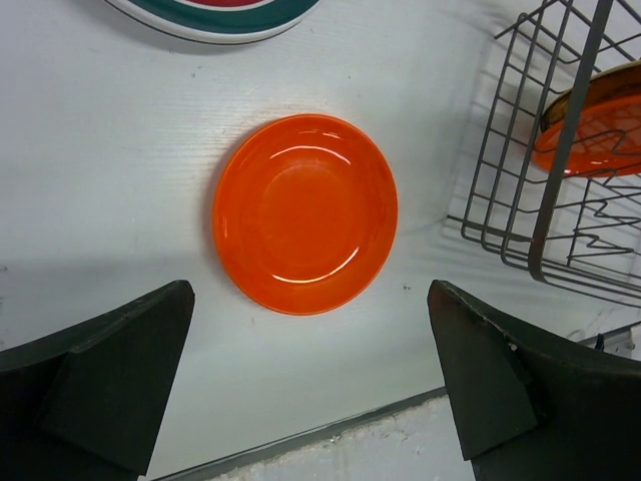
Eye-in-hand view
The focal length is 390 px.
How much farther forward along the approach axis is the orange plate seen at (305, 207) than the fingertips? (Unit: inches) Around 5.0 in to go.
How far in front of the end effector tip, along its axis, is the rack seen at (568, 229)? (Unit: inches) About 8.6 in along the axis.
Camera view: the rack left or right of the gripper? Looks like right.
What left-right shift would put the TCP in line with the orange plate seen at (305, 207)? (Unit: inches) Approximately 0.3 in to the left.
